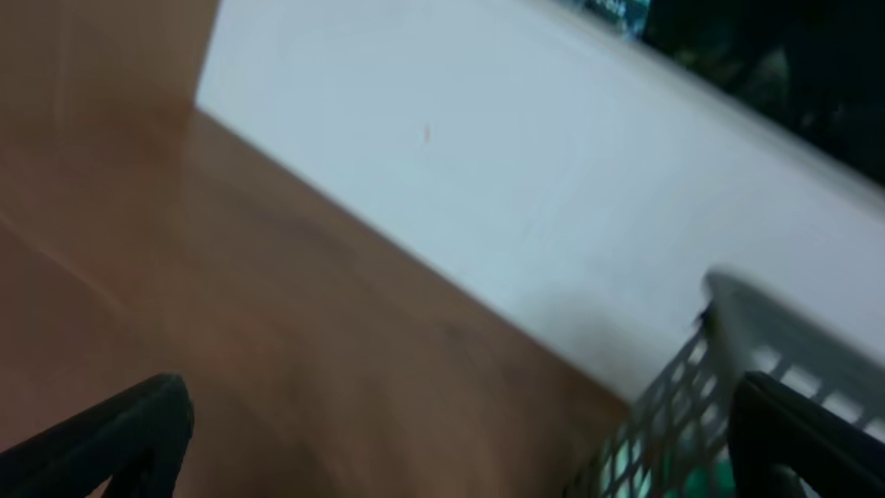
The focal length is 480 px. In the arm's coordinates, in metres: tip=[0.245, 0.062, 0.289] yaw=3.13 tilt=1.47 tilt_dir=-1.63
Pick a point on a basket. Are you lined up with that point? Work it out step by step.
Basket: at (661, 459)
Spot straight below the gripper: below the picture
Error right in the picture: about 0.229 m
Error up in the picture: about 0.117 m
Picture right, in the arm's axes = (cos(yaw), sin(yaw)) = (cos(3.13), sin(3.13)) = (-1.000, 0.012)
Picture up, in the arm's axes = (-sin(yaw), cos(yaw)) = (-0.012, -1.000)
Move = error right * picture right + error up * picture up = 0.229 * (-1.000, 0.012) + 0.117 * (-0.012, -1.000) = (-0.230, -0.114) m
New position = tip + move = (0.245, 0.062) + (-0.230, -0.114) = (0.015, -0.052) m
Length of the move = sqrt((-0.230)^2 + (-0.114)^2) = 0.257 m
Lined up (within 0.02 m)? 0.257 >= 0.02, so no
